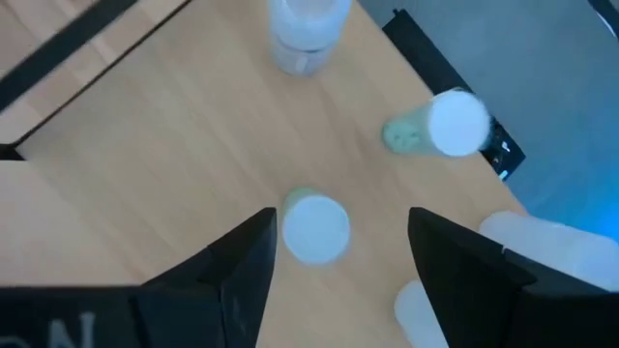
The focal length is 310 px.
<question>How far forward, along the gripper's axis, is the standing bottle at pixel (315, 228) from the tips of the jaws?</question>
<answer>0.8 centimetres</answer>
